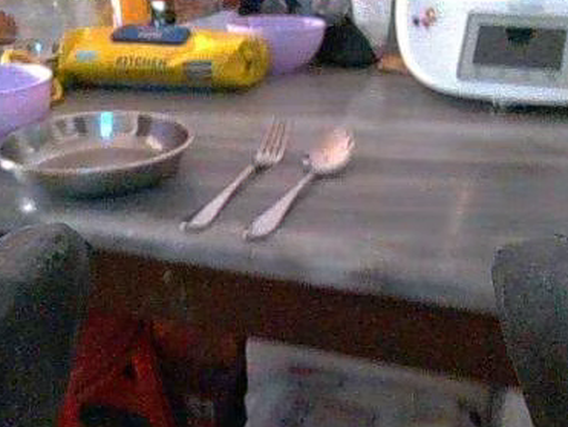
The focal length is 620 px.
Q1. The spoon at column 305, row 179 to the fork at column 238, row 178, how far? Tell me briefly.
A1. Estimated: 49 millimeters.

Q2. the depth at the fork at column 238, row 178? Answer in a sentence.
A2. It's roughly 455 millimeters from the lens.

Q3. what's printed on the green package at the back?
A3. it's yellow, and says KITCHEN

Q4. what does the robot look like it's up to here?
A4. probably picking up or arranging tableware

Q5. Along the viewing direction, how far away is the point at column 320, row 409? Tell me briefly.
A5. Approximately 864 millimeters.

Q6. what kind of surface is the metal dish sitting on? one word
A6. countertop

Q7. how far between the point at column 192, row 65 and the point at column 366, row 401
Tell me briefly.
A7. roughly 521 millimeters

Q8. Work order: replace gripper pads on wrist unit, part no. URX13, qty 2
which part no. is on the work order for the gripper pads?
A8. URX13

